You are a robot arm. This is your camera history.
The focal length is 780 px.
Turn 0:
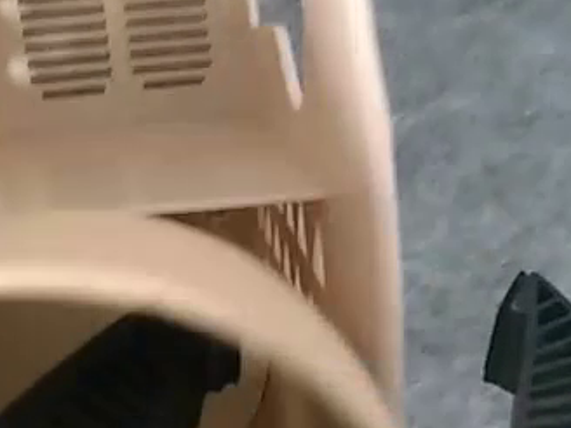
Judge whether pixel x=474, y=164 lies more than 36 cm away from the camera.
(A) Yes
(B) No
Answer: B
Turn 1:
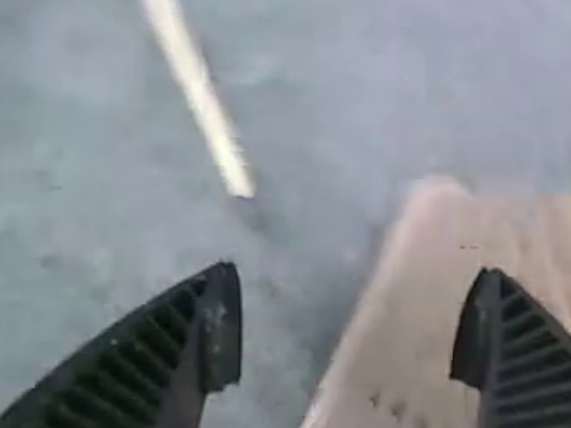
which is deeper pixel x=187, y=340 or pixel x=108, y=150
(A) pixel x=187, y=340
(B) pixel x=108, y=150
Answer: B
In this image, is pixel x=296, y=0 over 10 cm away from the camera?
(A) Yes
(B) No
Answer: A
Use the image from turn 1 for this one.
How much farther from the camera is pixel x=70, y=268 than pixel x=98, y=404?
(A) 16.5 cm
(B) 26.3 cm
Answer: A
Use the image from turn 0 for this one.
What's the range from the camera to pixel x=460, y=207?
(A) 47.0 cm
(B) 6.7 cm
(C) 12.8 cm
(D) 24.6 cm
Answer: D
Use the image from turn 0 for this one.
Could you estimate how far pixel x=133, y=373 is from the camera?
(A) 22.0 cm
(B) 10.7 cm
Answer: B
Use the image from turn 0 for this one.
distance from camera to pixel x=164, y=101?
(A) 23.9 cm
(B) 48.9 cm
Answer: A
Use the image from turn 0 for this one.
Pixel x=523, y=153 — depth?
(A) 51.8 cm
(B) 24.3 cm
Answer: B
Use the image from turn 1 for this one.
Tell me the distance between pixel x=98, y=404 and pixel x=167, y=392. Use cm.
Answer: 0.9 cm
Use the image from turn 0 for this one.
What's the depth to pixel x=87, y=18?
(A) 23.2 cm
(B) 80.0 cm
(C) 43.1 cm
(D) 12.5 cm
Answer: A
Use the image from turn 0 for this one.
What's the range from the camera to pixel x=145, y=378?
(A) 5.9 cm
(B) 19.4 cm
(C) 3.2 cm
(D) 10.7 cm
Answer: D
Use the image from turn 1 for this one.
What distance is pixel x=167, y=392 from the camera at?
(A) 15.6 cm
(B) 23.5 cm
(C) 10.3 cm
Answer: C
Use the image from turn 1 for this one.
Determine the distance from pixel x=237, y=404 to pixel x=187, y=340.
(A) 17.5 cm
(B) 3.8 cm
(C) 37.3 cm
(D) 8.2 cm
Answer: A
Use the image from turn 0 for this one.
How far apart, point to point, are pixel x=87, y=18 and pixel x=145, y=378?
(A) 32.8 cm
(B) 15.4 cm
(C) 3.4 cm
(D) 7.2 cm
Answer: B
